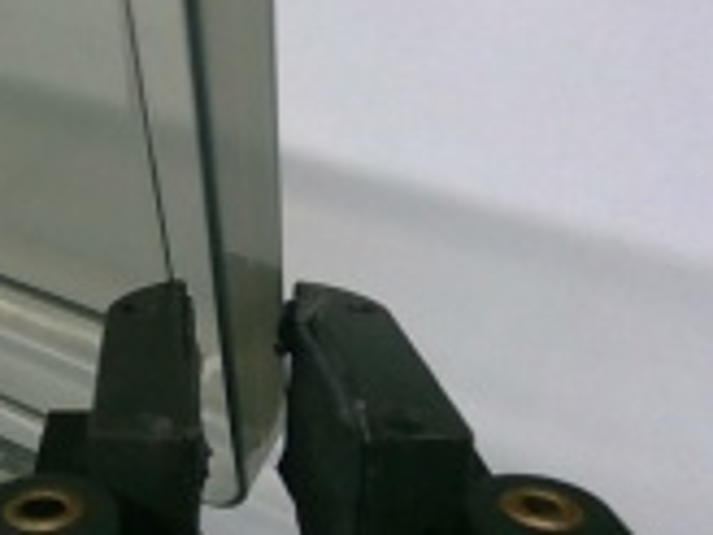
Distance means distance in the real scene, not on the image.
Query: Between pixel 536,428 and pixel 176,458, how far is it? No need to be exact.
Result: roughly 0.10 metres
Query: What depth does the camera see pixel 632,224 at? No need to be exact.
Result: roughly 0.19 metres
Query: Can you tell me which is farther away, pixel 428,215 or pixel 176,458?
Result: pixel 428,215
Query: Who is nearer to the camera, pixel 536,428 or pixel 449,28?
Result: pixel 536,428
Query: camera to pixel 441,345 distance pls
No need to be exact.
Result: roughly 0.17 metres
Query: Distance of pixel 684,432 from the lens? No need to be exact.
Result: roughly 0.16 metres
